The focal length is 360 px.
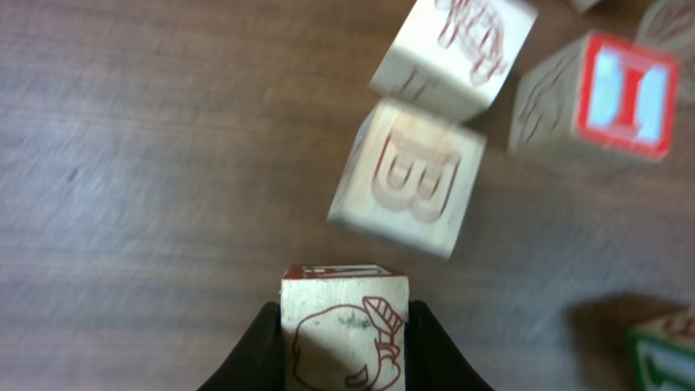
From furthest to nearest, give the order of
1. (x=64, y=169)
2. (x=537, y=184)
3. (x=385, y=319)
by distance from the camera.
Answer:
(x=537, y=184)
(x=64, y=169)
(x=385, y=319)

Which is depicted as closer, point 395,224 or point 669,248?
point 395,224

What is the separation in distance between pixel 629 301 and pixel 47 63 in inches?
8.00

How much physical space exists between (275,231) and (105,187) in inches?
1.99

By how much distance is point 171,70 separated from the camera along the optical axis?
110 mm

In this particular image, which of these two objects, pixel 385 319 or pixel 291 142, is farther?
pixel 291 142

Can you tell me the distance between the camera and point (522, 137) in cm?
11.7

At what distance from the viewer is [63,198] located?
0.10 meters

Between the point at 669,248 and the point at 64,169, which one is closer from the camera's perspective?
the point at 64,169

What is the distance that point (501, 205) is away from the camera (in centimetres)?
12.3

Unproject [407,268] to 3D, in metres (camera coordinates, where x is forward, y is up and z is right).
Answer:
(0.116, -0.023, 0.019)

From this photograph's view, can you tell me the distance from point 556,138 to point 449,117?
0.03 meters

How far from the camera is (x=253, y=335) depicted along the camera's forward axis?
7.4 cm

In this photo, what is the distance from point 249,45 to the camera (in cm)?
11.5

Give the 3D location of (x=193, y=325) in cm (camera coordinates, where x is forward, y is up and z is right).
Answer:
(10.5, -3.8, -4.5)

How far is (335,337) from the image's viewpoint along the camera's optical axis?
80 millimetres

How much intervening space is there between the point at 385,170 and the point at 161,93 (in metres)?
0.07

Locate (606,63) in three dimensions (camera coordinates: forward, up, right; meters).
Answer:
(0.098, 0.036, 0.071)

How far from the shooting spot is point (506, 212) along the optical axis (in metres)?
0.12

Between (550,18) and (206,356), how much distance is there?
16.2 cm

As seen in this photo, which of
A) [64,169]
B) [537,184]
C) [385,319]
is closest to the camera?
[385,319]

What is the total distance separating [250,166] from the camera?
111 mm

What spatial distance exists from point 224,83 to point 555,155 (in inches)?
4.18
